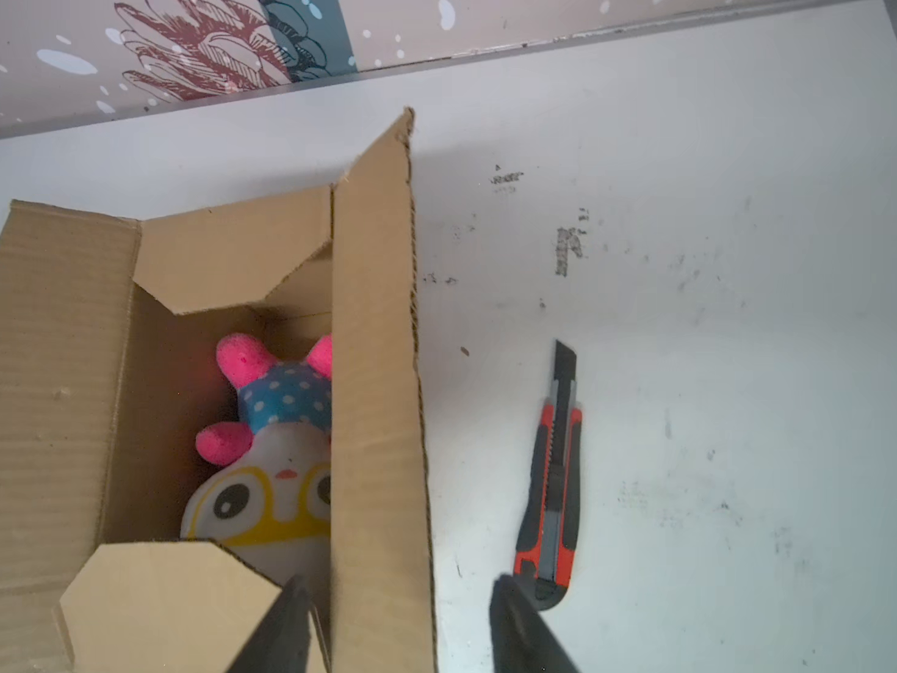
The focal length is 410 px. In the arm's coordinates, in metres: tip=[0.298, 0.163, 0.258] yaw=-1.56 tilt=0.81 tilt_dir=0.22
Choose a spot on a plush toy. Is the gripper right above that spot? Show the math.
Plush toy: pixel (273, 444)
Where the gripper would land: (424, 567)
Gap right in the image ≈ -0.109 m
Gap up in the image ≈ 0.053 m
Image right, in the arm's axes = (cos(yaw), sin(yaw)) = (cos(-1.56), sin(-1.56)) = (0.011, -1.000)
Image up, in the arm's axes = (-sin(yaw), cos(yaw)) = (1.000, 0.011)
Move = gap right × image right + gap up × image up = -0.109 × (0.011, -1.000) + 0.053 × (1.000, 0.011) = (0.052, 0.110) m
New position = tip + move = (0.298, 0.163) + (0.052, 0.110) = (0.350, 0.273) m
Length of the move = √(0.052² + 0.110²) = 0.122 m
Lined up (within 0.02 m)? 0.122 ≥ 0.02, so no
